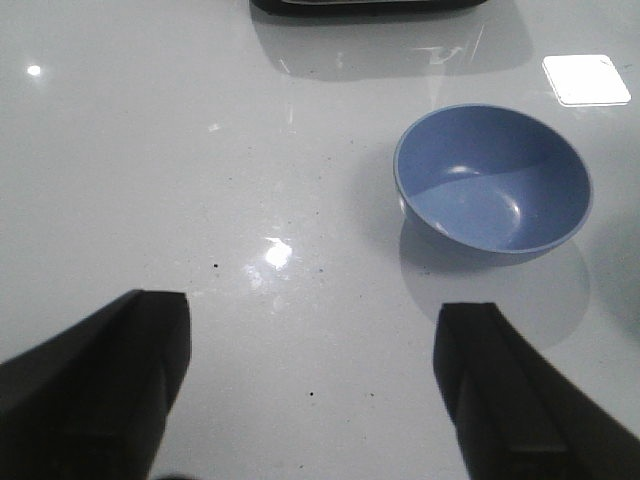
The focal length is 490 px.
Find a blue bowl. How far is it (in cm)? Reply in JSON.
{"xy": [490, 180], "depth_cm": 40.0}
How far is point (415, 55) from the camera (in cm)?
49.7
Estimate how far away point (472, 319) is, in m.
0.104
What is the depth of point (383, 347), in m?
0.327
